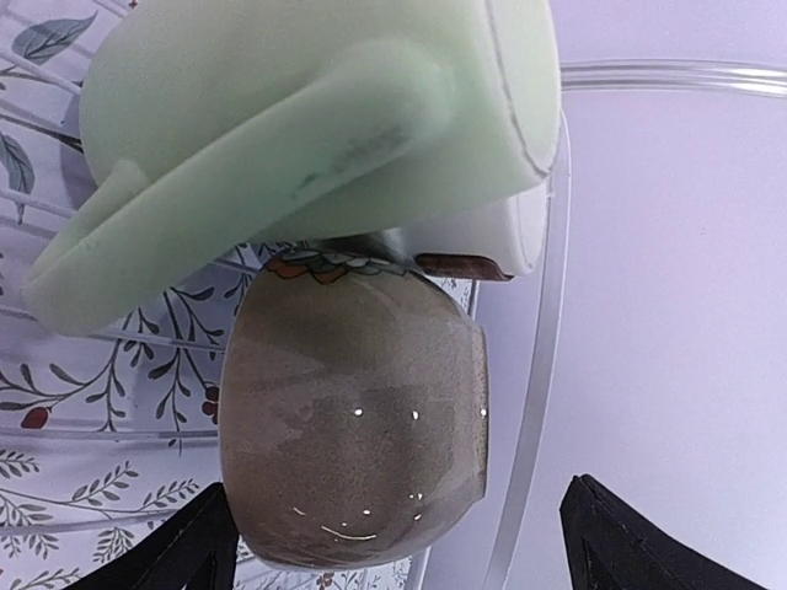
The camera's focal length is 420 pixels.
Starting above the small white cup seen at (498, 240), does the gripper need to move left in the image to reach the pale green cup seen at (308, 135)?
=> Yes
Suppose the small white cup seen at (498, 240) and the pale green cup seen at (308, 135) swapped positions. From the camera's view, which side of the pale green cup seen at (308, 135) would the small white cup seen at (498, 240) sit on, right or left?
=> Left
